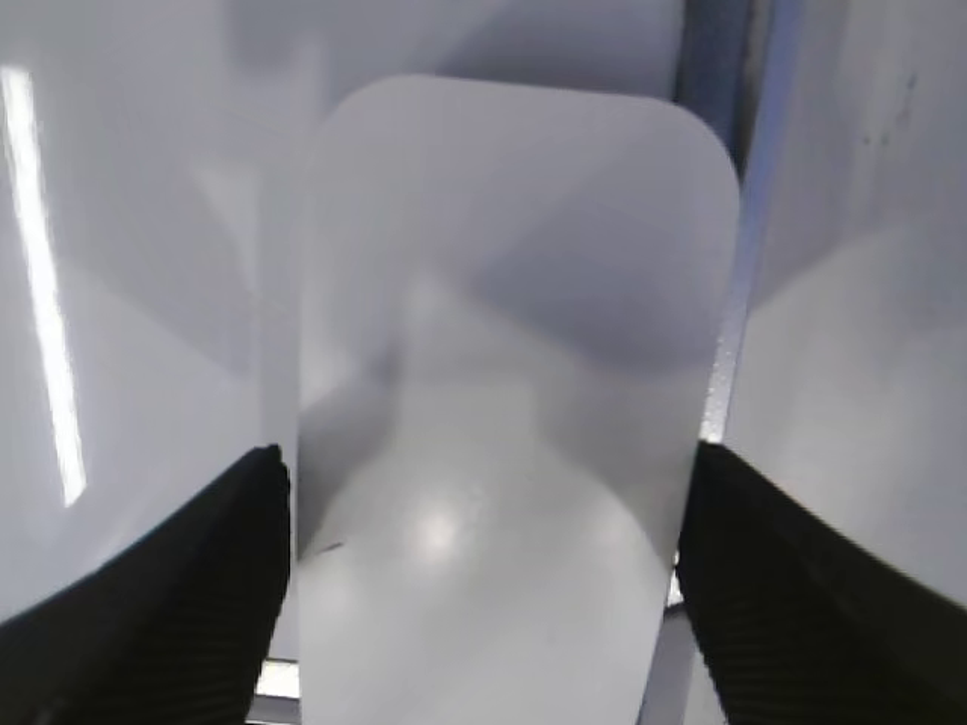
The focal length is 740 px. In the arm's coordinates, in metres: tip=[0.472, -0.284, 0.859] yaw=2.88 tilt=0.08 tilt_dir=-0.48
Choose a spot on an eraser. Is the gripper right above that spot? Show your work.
Eraser: at (506, 379)
Going straight down, the gripper lands at: (479, 490)
Offset right in the image: about 0.004 m
Offset up in the image: about 0.025 m
Image right, in the arm's axes = (cos(yaw), sin(yaw)) = (cos(2.88), sin(2.88)) = (-0.966, 0.259)
Image up, in the arm's axes = (-sin(yaw), cos(yaw)) = (-0.259, -0.966)
Move = offset right * image right + offset up * image up = 0.004 * (-0.966, 0.259) + 0.025 * (-0.259, -0.966) = (-0.010, -0.023) m
Target = tip + move = (0.472, -0.284) + (-0.010, -0.023) = (0.462, -0.307) m
Length of the move = sqrt((-0.010)^2 + (-0.023)^2) = 0.025 m
Lined up (within 0.02 m)? 0.025 >= 0.02, so no
